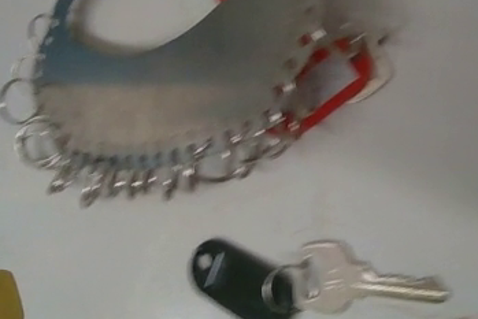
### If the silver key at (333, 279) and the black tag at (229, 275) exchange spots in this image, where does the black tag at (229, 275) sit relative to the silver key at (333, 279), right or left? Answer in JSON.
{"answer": "right"}

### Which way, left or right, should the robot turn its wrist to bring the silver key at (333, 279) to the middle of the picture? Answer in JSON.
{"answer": "right"}

